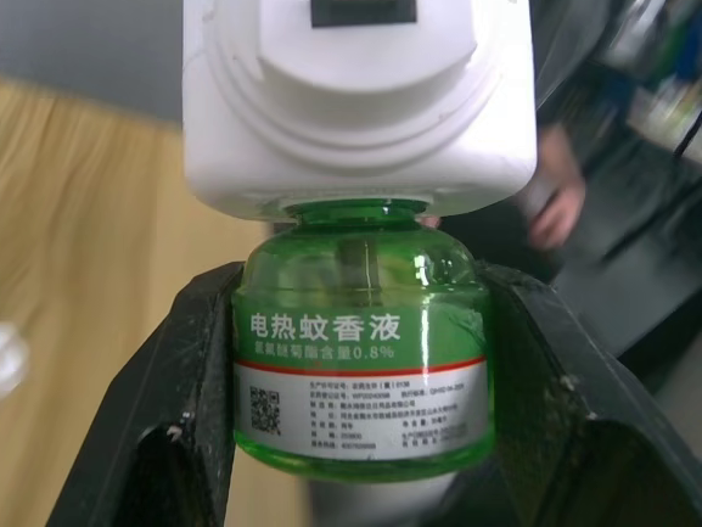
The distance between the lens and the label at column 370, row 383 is 3in.
